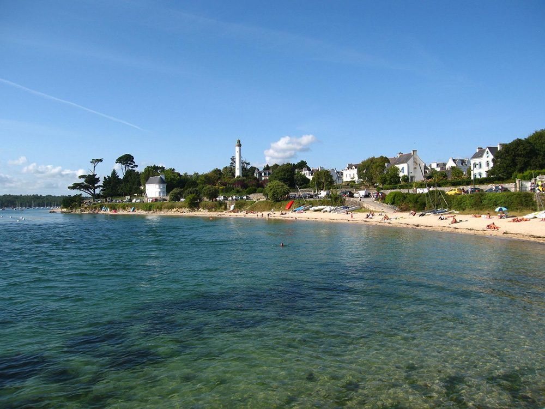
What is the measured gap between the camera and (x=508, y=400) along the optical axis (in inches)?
282

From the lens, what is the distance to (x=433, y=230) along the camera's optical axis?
37.9 metres

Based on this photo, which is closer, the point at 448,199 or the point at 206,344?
the point at 206,344

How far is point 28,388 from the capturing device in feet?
26.0

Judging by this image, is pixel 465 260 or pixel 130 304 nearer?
pixel 130 304

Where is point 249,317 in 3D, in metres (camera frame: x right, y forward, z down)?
(-0.81, 12.14, 3.91)

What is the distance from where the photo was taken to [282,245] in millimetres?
29844

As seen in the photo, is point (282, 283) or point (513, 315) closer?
point (513, 315)

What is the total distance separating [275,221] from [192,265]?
3633cm

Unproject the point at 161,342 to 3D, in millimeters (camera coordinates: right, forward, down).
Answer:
(-3209, 10102, 3982)

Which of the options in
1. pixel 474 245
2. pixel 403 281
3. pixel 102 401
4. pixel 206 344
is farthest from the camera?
pixel 474 245

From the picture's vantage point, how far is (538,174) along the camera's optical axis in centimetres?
4712

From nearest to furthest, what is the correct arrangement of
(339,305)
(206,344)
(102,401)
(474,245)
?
(102,401), (206,344), (339,305), (474,245)

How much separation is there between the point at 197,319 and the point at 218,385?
4269 mm

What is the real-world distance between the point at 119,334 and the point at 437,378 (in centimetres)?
901

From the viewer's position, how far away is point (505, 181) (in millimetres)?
57312

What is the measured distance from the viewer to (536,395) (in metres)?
7.27

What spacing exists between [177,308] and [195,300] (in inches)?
46.7

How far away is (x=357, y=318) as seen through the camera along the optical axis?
11.8 m

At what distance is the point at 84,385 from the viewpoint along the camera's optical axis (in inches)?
314

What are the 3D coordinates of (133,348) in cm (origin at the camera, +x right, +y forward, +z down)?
(-389, 976, 401)

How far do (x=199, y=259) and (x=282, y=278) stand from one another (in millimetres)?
8851

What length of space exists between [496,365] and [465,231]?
97.2ft
